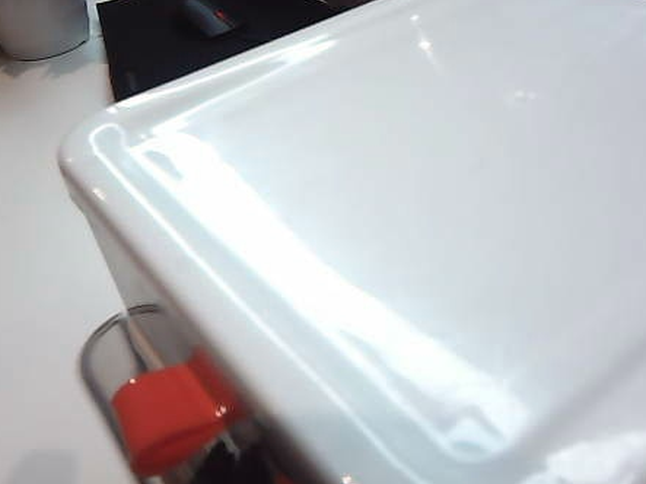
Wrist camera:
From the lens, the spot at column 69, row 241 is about 54cm away.
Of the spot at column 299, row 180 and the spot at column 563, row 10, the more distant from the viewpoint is the spot at column 563, row 10.
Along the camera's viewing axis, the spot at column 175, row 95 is 15cm out.
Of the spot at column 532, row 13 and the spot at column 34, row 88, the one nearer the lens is the spot at column 532, row 13.
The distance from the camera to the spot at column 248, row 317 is 9cm.
